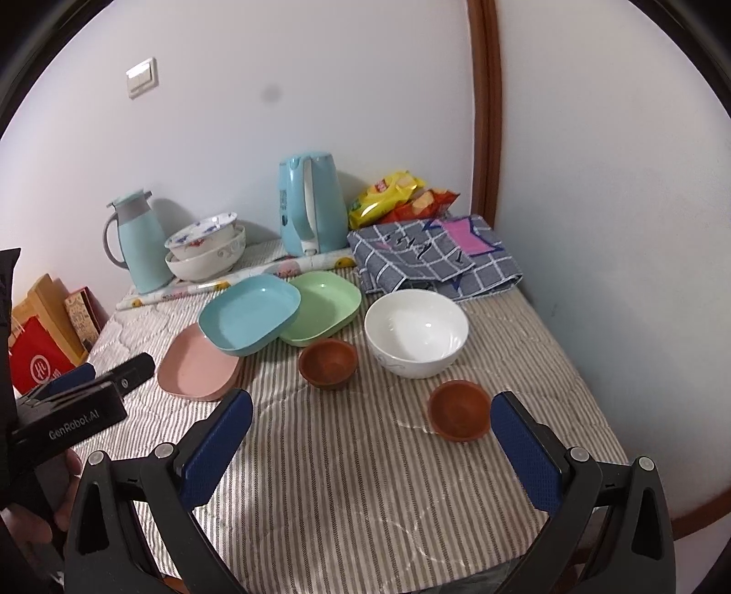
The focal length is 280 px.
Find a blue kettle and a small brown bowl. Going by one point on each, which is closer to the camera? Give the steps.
Blue kettle: at (313, 213), depth ≈ 49.0 cm
Small brown bowl: at (328, 362), depth ≈ 35.1 cm
Compare the depths: 35.1 < 49.0
Closer to the camera: small brown bowl
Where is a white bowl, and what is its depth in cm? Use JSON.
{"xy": [417, 331], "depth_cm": 36.4}
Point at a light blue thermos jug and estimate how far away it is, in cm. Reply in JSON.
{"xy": [140, 234], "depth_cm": 45.5}
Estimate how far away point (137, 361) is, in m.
0.13
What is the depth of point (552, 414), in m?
0.27
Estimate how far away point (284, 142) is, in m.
0.53
